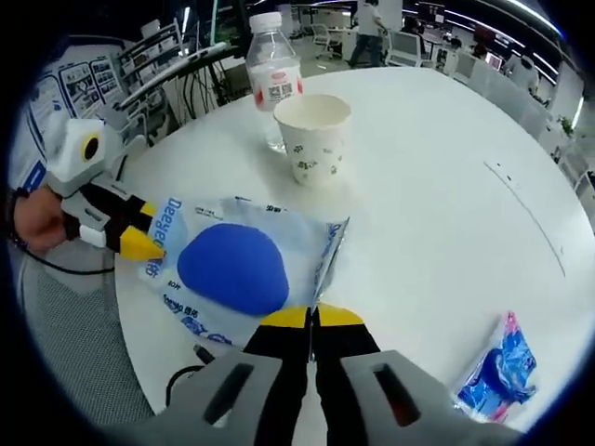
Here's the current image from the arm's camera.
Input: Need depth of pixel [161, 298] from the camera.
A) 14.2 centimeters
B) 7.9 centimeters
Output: A
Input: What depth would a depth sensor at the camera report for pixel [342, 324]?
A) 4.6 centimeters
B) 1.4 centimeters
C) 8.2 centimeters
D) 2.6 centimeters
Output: C
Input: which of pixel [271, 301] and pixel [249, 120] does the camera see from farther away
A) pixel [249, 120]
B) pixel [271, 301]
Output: A
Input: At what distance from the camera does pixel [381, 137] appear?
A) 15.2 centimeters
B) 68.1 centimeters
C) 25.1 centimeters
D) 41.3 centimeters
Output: C
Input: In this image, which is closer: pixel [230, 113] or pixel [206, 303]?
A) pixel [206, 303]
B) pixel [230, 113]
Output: A
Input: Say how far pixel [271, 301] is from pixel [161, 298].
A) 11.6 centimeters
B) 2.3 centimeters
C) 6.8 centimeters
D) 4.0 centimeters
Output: A
